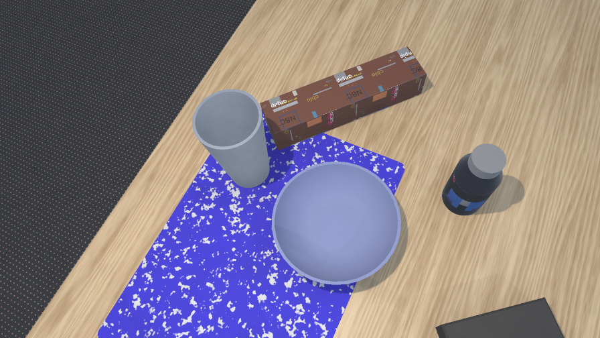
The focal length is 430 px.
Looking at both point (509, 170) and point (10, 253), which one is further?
point (10, 253)

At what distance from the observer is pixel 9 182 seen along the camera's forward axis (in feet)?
4.470

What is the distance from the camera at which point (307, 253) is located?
1.472 ft

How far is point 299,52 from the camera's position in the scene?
57.7 centimetres

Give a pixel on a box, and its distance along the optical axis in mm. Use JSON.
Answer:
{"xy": [343, 97], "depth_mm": 490}

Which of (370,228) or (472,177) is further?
(370,228)

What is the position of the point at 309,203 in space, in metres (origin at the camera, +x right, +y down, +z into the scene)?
(0.010, 0.038, 0.474)

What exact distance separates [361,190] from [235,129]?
155mm

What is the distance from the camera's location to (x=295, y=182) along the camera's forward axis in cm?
46.2

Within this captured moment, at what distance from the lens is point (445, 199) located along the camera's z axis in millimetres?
460

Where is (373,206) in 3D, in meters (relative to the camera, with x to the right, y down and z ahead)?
(0.080, 0.040, 0.461)

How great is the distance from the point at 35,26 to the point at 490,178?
6.028ft

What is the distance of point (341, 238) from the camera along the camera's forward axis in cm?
45.7

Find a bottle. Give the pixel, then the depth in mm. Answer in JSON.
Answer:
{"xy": [474, 180], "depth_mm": 395}

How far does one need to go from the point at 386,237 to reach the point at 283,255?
0.352 feet

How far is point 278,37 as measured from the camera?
59.1 cm

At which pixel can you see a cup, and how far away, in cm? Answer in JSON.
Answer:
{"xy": [230, 128], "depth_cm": 46.5}

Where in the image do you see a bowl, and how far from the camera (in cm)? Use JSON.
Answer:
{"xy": [336, 222], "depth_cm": 46.5}

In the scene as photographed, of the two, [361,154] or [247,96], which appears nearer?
[247,96]

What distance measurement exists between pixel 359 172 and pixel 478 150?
0.406 feet

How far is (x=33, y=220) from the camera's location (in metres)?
1.296
